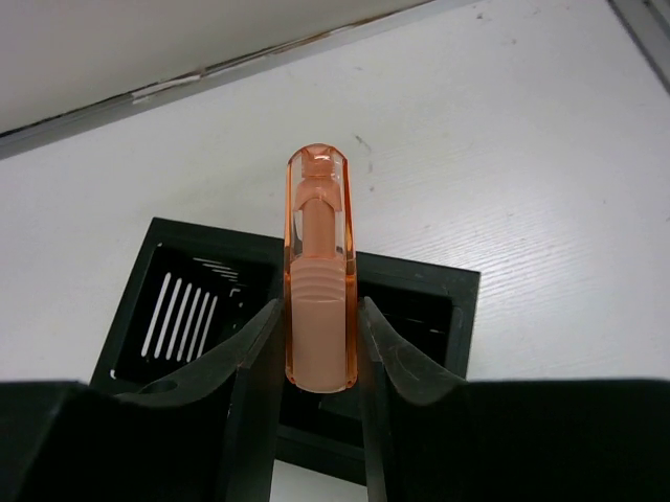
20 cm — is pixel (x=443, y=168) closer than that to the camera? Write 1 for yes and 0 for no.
0
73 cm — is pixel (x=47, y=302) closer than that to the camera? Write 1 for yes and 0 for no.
1
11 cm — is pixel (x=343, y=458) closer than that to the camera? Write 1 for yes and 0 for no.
0
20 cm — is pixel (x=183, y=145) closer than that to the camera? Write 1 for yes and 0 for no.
0
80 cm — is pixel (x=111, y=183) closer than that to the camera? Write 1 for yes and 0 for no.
1
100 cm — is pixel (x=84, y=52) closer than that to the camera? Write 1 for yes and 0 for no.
1
